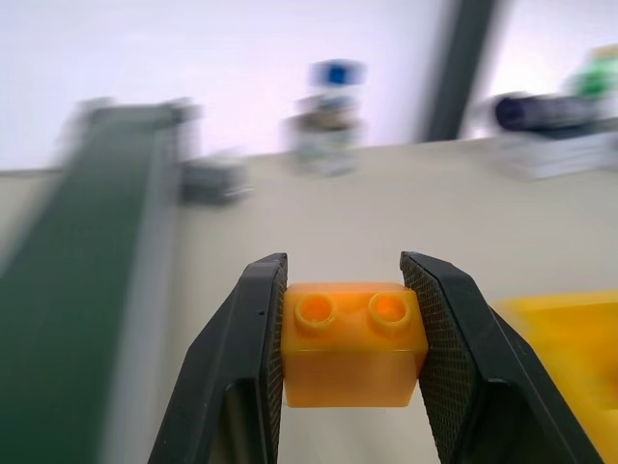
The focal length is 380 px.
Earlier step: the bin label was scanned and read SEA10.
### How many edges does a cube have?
A cube has twelve edges.

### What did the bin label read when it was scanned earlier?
SEA10

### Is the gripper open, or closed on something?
Closed on something

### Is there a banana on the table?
No, there is no banana on the table.

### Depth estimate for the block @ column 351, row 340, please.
Approx. 3.1 in.

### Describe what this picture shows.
A black two-fingered gripper holds an orange toy brick with two studs above a pale table, with a dark green conveyor-like strip on the left, a yellow object on the right and blurry items, including a blue-capped bottle, in the background.

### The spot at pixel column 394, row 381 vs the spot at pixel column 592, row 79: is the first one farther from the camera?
No.

